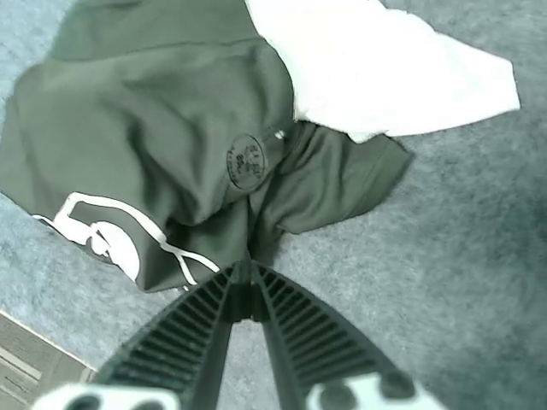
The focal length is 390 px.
pixel (522, 50) camera range - 24.4 cm
pixel (466, 276) camera range - 24.2 cm
the green shirt near (161, 144) camera range - 21.5 cm
the white shirt near (376, 69) camera range - 23.5 cm
pixel (493, 147) camera range - 24.4 cm
pixel (370, 19) camera range - 23.9 cm
camera range to pixel (444, 395) - 24.0 cm
pixel (402, 72) depth from viewpoint - 23.4 cm
